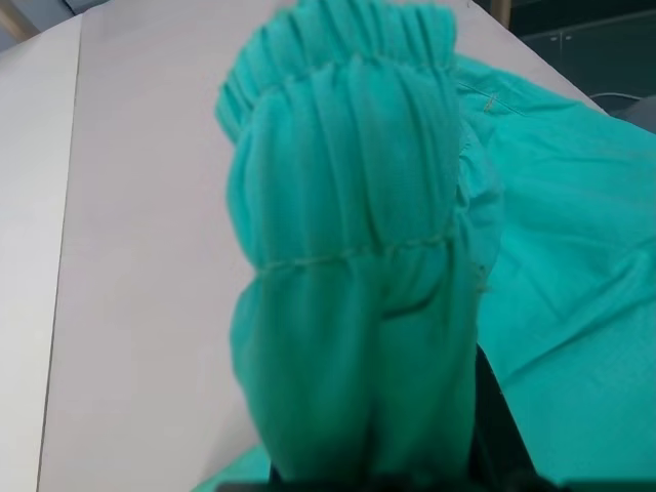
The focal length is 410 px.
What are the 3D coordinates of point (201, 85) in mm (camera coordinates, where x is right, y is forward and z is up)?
(-111, 357, 146)

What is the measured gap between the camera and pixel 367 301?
0.072 metres

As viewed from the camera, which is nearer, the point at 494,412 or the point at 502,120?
the point at 494,412

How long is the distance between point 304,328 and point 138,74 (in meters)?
0.424

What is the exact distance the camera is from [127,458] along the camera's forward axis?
20.4cm

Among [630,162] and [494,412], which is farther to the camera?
[630,162]

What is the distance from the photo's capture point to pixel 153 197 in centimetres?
30.0

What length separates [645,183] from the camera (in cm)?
17.8

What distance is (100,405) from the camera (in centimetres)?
22.5

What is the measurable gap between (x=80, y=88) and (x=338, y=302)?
1.563ft

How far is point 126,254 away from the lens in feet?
0.914

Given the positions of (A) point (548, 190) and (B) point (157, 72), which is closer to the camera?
(A) point (548, 190)

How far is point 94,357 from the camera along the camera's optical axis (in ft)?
0.796

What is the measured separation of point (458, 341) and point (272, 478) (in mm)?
42

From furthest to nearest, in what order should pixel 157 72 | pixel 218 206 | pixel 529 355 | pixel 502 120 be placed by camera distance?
pixel 157 72
pixel 218 206
pixel 502 120
pixel 529 355

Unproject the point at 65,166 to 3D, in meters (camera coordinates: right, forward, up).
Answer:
(-0.234, 0.357, 0.074)

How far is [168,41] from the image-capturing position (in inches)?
16.45

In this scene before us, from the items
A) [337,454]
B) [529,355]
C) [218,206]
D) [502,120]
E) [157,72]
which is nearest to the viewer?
[337,454]

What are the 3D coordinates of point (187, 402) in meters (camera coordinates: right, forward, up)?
(-0.073, 0.211, -0.081)

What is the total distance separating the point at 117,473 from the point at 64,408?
58 mm

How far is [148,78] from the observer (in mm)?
392
